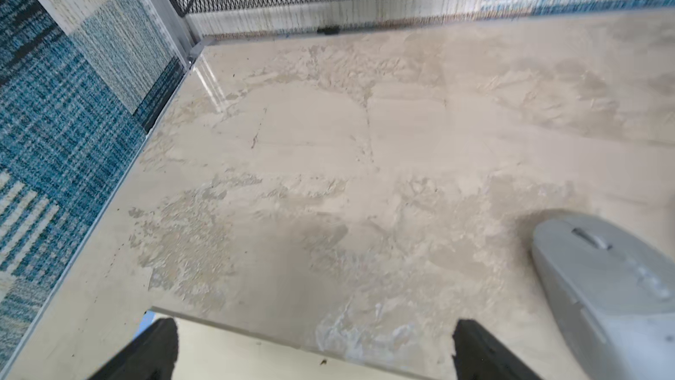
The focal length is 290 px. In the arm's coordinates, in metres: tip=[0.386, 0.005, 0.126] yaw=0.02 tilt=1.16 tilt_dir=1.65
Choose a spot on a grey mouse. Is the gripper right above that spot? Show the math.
Grey mouse: at (639, 323)
Going straight down, the gripper lands at: (346, 374)
Error right in the image: about 0.145 m
Error up in the image: about 0.012 m
Image right, in the arm's axes = (cos(yaw), sin(yaw)) = (cos(0.02), sin(0.02)) = (1.000, 0.020)
Image up, in the arm's axes = (-sin(yaw), cos(yaw)) = (-0.020, 1.000)
Move = error right * image right + error up * image up = 0.145 * (1.000, 0.020) + 0.012 * (-0.020, 1.000) = (0.145, 0.015) m
New position = tip + move = (0.386, 0.005) + (0.145, 0.015) = (0.531, 0.020) m
Distance to move = sqrt(0.145^2 + 0.015^2) = 0.146 m
Lined up (within 0.02 m)? 0.146 >= 0.02, so no
